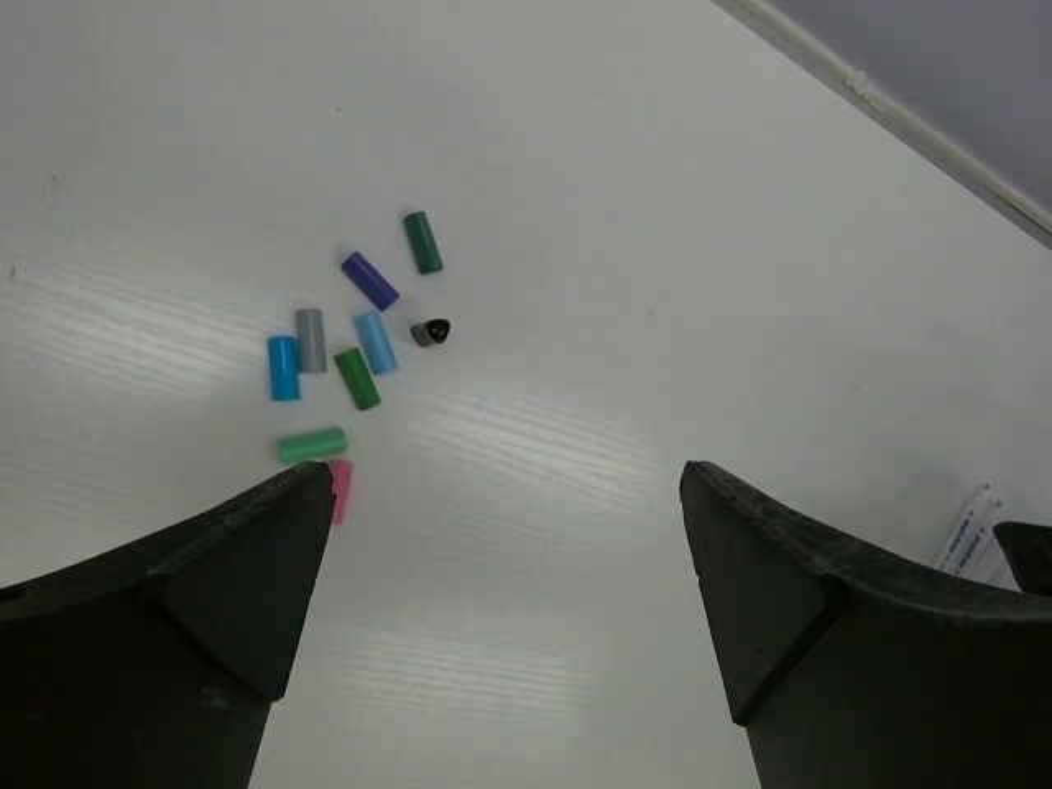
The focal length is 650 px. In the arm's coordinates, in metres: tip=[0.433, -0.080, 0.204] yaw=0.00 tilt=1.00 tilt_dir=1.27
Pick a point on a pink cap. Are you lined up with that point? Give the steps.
Pink cap: pixel (346, 475)
Spot straight below the gripper: (363, 452)
Error right in the image ≈ -0.009 m
Error up in the image ≈ -0.011 m
Image right, in the arm's axes = (cos(yaw), sin(yaw)) = (cos(0.00), sin(0.00)) = (1.000, 0.000)
Image up, in the arm's axes = (-sin(yaw), cos(yaw)) = (0.000, 1.000)
Move = error right × image right + error up × image up = -0.009 × (1.000, 0.000) + (-0.011) × (0.000, 1.000) = (-0.009, -0.011) m
Target = tip + move = (0.433, -0.080) + (-0.009, -0.011) = (0.424, -0.091) m
Distance to move = √((-0.009)² + (-0.011)²) = 0.014 m
Lined up (within 0.02 m)? 0.014 < 0.02, so yes
